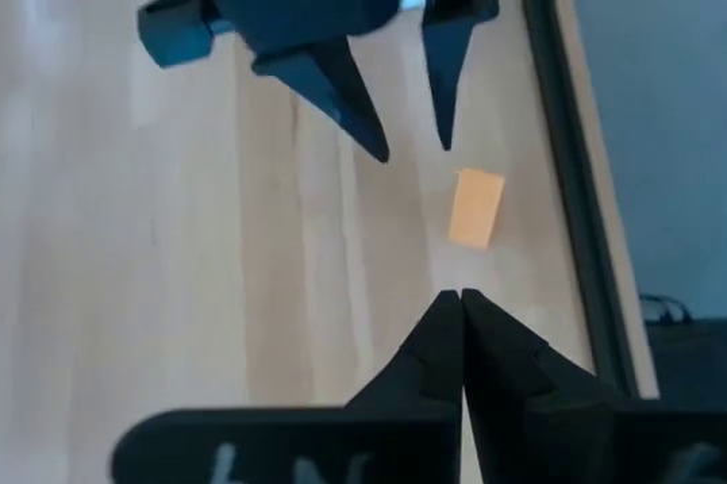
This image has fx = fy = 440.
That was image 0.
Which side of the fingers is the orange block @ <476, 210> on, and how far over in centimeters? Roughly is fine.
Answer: 3 centimetres right or so.
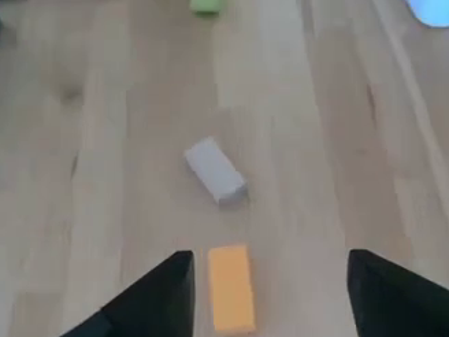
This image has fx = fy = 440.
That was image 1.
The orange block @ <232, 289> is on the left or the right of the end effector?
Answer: Left.
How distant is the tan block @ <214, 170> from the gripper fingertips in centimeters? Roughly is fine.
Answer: It measures 28 centimetres.
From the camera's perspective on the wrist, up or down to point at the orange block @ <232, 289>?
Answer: Nudge it down.
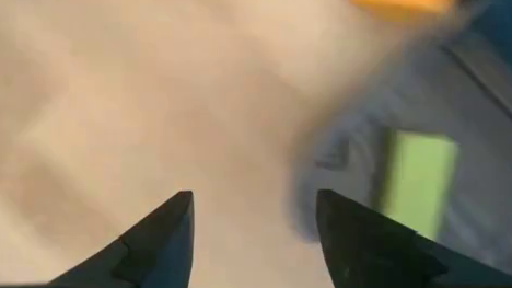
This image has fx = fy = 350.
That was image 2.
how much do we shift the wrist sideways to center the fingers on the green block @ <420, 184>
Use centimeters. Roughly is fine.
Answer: From here, 11 centimetres right.
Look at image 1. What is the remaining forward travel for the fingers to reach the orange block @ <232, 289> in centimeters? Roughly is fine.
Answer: It's 18 centimetres.
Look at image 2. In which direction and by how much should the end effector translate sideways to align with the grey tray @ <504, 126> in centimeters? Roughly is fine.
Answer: Looks like 16 centimetres right.
